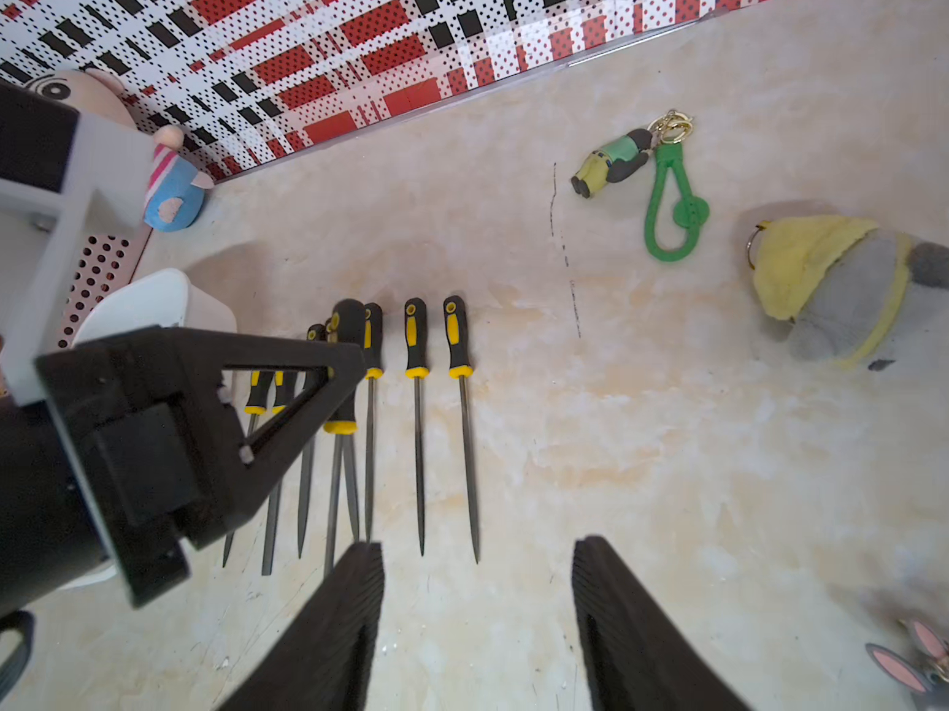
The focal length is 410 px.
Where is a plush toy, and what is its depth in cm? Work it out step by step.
Position in the image: (846, 277)
Opposite edges: (841, 362), (862, 219)
Span in the image = sqrt((862 - 841)**2 + (362 - 219)**2) = 145 px
Physical span ~ 6.5 cm
Distance = focal length * physical span / span in the image = 410 * 6.5 / 145 = 18.4 cm
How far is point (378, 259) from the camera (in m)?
0.386
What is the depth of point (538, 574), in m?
0.248
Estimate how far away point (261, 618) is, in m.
0.307
